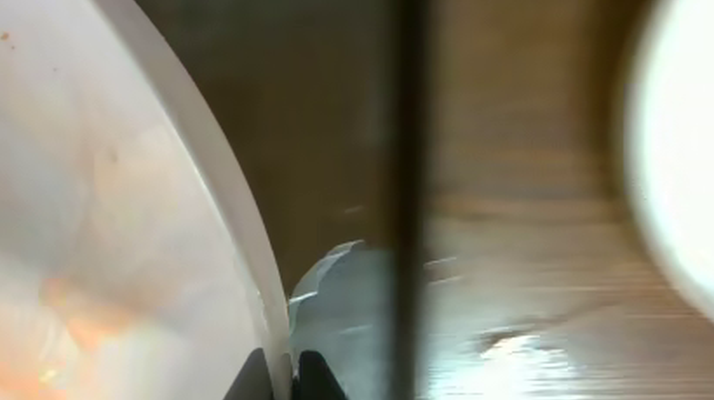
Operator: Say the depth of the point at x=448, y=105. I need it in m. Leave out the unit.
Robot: 0.213
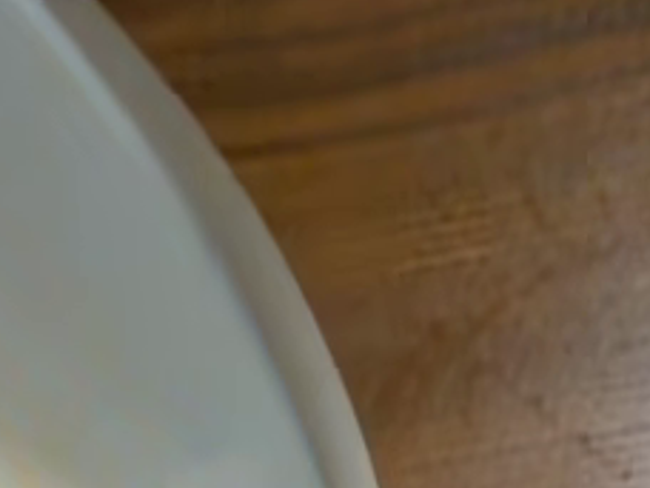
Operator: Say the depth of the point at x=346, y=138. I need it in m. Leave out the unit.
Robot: 0.185
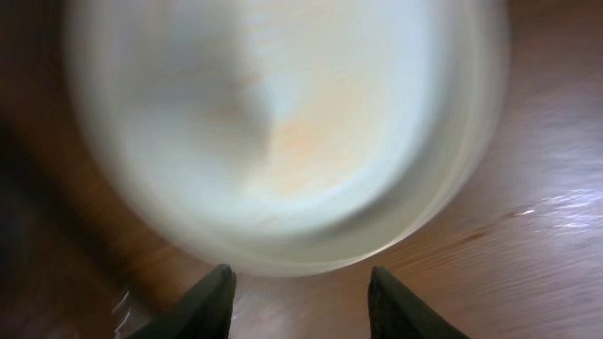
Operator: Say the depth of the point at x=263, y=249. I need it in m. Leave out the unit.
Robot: 0.191
